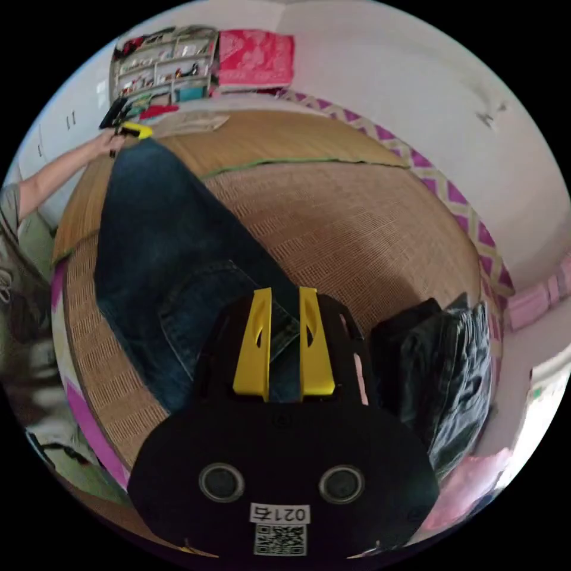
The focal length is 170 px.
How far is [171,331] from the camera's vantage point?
0.217 meters

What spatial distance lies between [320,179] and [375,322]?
0.494 m

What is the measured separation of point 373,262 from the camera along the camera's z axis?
0.395 m

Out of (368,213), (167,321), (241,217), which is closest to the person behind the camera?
(167,321)

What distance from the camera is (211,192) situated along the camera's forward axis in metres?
0.369

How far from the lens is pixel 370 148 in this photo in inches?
36.03

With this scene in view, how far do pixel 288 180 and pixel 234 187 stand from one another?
0.558 feet

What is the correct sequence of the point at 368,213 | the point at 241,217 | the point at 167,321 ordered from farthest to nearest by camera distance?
the point at 368,213
the point at 241,217
the point at 167,321

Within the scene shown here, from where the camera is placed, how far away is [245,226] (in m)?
0.348

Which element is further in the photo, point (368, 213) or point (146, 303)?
point (368, 213)

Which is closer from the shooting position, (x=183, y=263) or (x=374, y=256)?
(x=183, y=263)

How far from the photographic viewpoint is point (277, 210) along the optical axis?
0.389 m

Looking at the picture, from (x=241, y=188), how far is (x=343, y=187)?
14.17 inches

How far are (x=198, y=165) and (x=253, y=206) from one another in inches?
11.30

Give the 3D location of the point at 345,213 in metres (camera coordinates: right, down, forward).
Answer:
(0.171, -0.230, 0.454)

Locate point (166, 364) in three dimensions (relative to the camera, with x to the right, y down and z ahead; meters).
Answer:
(-0.177, 0.106, 0.197)

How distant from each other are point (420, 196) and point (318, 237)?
37.44 inches

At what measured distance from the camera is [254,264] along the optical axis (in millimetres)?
294

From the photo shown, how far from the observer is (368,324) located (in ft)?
1.043

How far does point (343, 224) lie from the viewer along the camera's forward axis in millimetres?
427

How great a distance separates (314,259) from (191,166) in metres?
0.489

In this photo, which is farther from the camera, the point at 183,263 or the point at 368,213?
the point at 368,213

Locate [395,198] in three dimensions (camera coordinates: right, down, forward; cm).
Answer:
(48.5, -41.7, 61.1)
